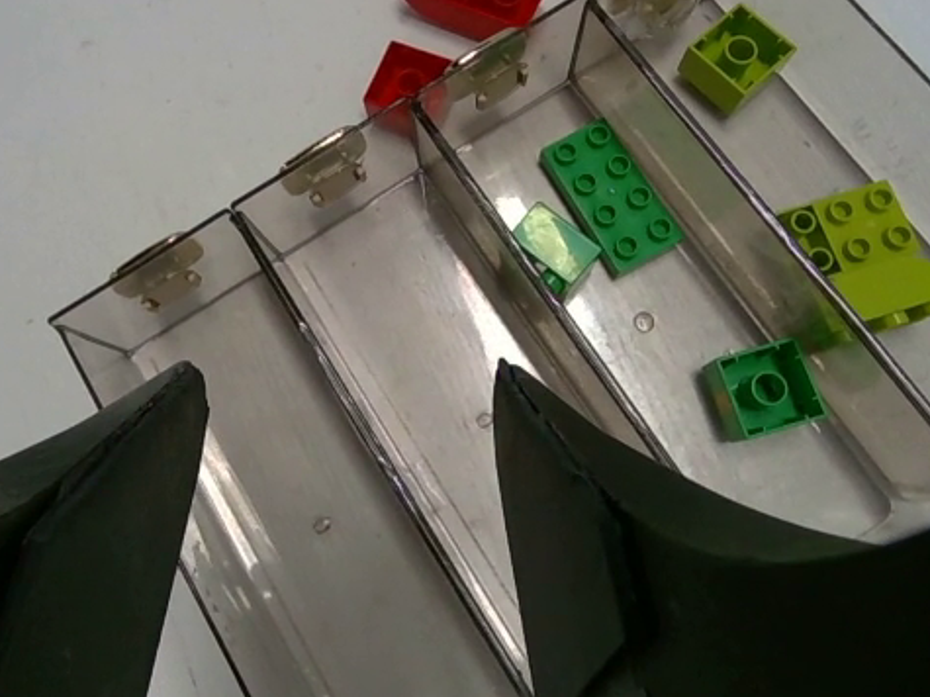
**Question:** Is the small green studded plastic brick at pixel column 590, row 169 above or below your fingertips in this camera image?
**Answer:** Above

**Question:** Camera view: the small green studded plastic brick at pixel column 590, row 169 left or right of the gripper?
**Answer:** Right

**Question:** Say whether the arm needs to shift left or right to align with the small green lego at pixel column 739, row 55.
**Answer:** Right

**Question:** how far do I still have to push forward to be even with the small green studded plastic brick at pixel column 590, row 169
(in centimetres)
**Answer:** 16.8 cm

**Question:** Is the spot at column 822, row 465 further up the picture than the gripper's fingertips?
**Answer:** No

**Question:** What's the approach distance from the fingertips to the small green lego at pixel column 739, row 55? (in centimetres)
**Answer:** 21.0 cm

